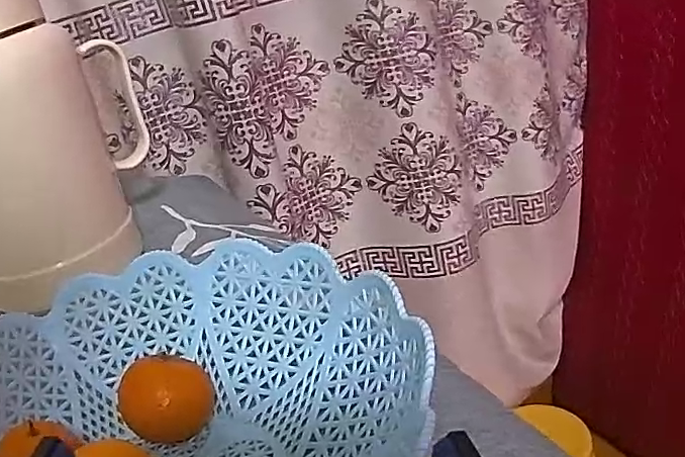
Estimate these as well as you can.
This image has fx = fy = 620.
(1) To put the orange fruit located at (167, 396) at the image centre by turning the camera, should the camera turn left or right?
Solution: left
(2) Does the left side of the frame lie nearer to the orange fruit located at (167, 396) than the right side does?
Solution: yes
